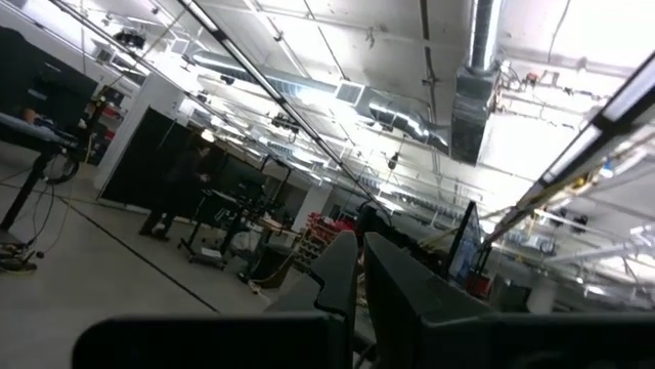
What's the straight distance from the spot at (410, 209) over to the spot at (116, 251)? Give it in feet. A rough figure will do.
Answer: Approximately 13 ft.
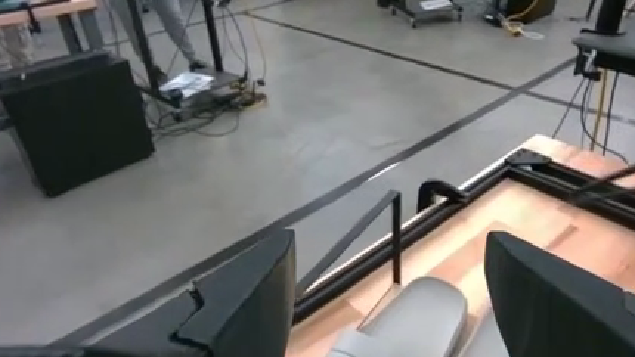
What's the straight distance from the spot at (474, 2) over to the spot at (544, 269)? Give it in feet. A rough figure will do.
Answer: Approximately 18 ft.
